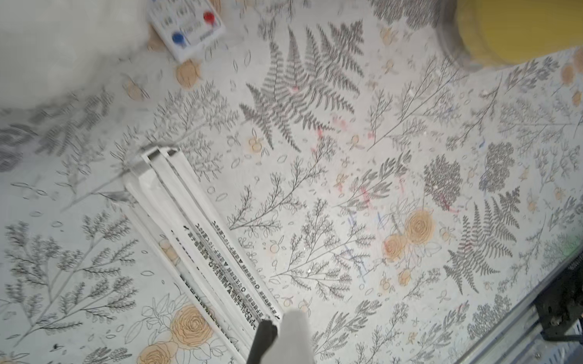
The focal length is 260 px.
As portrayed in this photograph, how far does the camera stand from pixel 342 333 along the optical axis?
28.8 cm

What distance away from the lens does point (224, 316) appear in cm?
24.0

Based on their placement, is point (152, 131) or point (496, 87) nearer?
point (152, 131)

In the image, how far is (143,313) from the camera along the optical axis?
218 millimetres

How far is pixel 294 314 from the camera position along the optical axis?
0.303ft

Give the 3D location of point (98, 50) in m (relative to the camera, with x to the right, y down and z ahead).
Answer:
(-0.118, -0.075, 0.152)

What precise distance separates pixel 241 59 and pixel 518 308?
47.3 centimetres

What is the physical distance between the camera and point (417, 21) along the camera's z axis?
30.0 cm

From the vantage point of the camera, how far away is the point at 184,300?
0.753 feet

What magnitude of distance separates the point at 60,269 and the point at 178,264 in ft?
0.286

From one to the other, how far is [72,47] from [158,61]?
7.6cm

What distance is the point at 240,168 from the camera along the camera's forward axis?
241 mm

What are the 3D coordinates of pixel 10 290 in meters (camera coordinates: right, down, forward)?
(-0.212, 0.076, 0.185)

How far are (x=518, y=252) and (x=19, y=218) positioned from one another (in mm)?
552

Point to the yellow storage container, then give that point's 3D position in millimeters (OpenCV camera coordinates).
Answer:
[543, 3], at (199, -133, 220)

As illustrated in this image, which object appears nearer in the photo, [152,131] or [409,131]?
[152,131]

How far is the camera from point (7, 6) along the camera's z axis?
0.116 m

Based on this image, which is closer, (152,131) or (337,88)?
(152,131)
